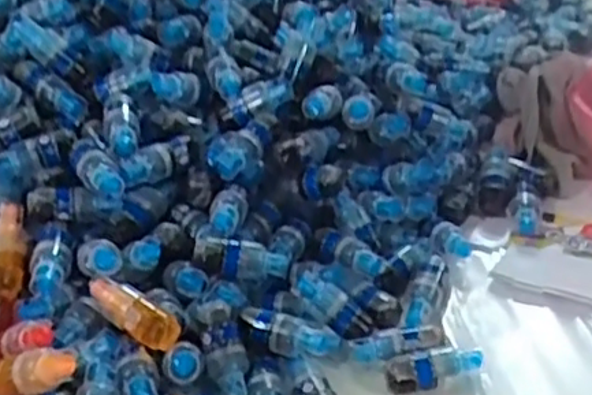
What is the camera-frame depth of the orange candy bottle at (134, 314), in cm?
60.7
